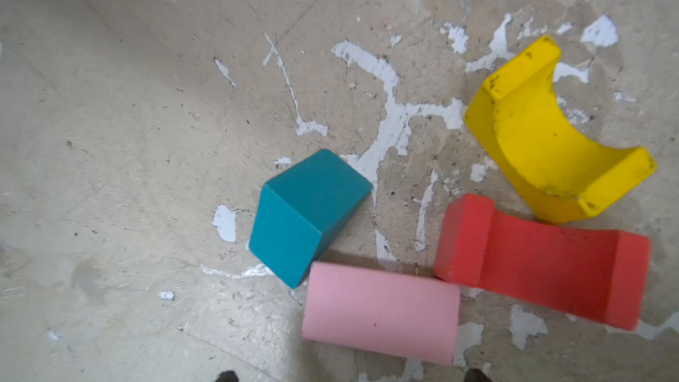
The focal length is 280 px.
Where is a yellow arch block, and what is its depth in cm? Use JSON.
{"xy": [570, 175], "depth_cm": 10.6}
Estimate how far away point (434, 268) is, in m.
0.120
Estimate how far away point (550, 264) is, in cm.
10.4
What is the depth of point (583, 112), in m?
0.125
